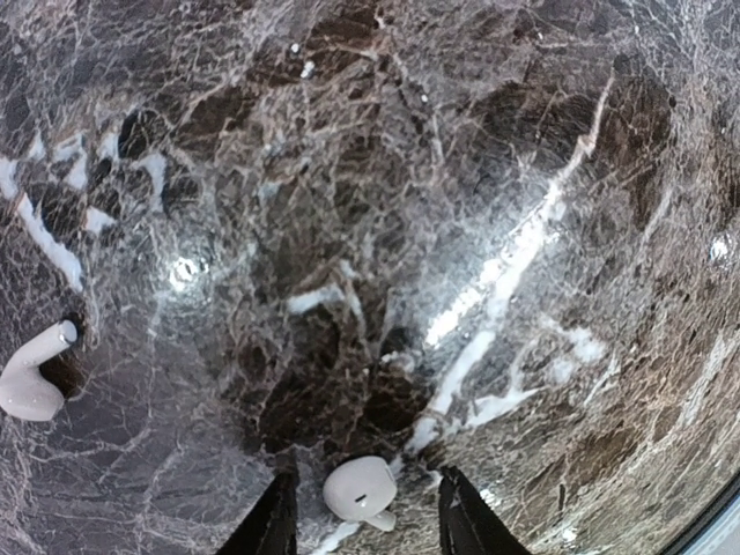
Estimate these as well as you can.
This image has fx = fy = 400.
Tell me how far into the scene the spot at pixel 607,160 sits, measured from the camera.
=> 3.1 in
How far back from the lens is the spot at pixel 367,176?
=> 2.9 in
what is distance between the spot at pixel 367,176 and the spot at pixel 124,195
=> 1.9 in
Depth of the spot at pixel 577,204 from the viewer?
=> 3.2 in
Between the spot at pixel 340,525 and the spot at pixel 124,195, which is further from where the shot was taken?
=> the spot at pixel 340,525
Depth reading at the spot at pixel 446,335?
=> 3.4 in
